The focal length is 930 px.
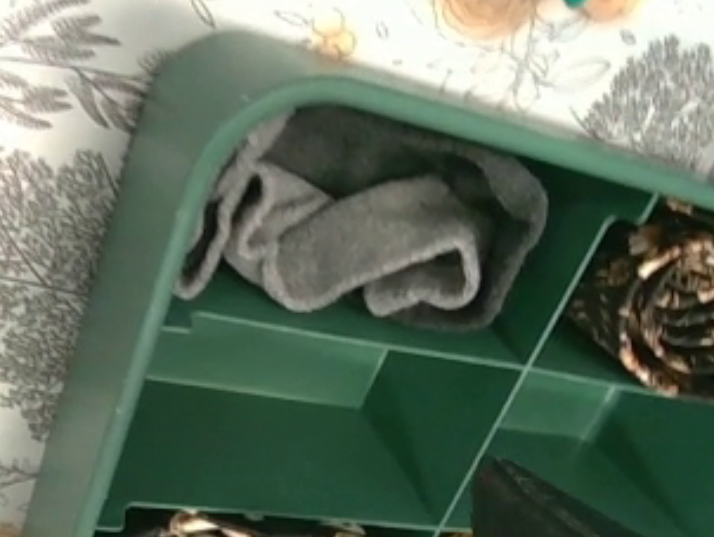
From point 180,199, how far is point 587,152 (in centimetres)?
9.3

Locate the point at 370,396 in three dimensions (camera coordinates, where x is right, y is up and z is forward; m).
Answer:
(0.004, -0.046, 0.336)

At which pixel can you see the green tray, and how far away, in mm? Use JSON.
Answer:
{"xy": [299, 419], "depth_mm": 314}

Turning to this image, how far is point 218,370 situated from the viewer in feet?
1.013

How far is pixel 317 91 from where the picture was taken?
187mm

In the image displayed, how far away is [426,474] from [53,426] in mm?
121

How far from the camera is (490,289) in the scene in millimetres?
230

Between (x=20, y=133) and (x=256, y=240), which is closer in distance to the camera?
(x=256, y=240)

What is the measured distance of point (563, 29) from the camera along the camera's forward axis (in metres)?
0.303

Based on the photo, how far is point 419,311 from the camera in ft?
0.821

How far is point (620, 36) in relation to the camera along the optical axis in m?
0.312

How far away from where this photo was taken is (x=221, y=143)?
18.4 centimetres

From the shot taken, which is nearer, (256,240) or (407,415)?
(256,240)

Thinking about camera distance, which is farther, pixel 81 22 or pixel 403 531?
pixel 403 531

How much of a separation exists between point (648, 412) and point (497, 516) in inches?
10.04

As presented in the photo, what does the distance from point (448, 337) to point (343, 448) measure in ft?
0.223

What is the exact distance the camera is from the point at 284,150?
227mm

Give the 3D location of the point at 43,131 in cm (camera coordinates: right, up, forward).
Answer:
(-8.7, 3.8, 25.3)
